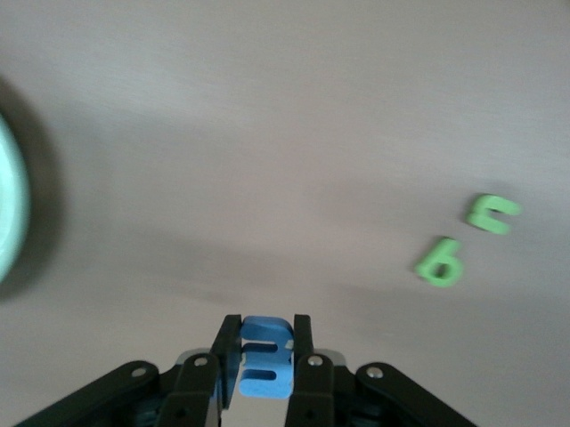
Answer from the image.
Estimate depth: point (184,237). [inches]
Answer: 9.9 inches.
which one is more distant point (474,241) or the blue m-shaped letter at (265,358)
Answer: Point (474,241).
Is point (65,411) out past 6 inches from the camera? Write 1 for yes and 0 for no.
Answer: 0
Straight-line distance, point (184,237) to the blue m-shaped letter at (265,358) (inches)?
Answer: 5.1 inches.
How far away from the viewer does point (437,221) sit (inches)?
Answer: 9.3 inches.
